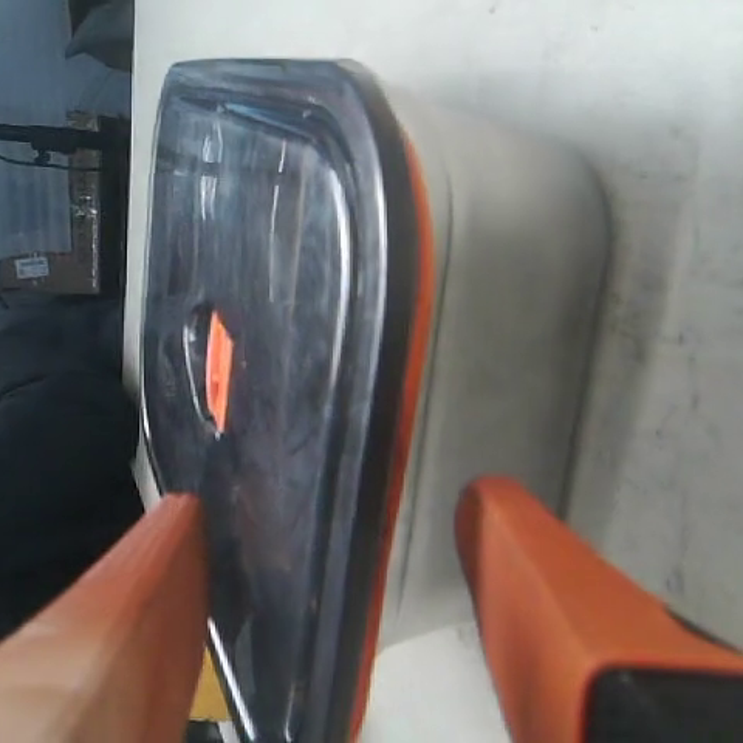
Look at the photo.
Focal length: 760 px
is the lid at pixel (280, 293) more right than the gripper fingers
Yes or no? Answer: no
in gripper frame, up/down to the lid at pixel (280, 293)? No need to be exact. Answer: 3 centimetres up
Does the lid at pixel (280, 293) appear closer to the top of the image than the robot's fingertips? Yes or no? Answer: yes
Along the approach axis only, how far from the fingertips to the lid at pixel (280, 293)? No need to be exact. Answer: 4 centimetres
